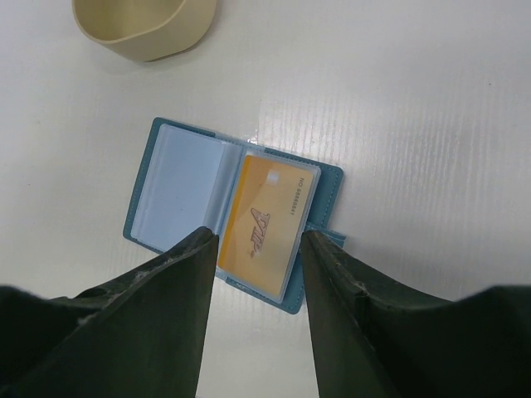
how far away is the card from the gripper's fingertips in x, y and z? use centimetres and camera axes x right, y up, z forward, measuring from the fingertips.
[0.9, 2.2, 7.1]
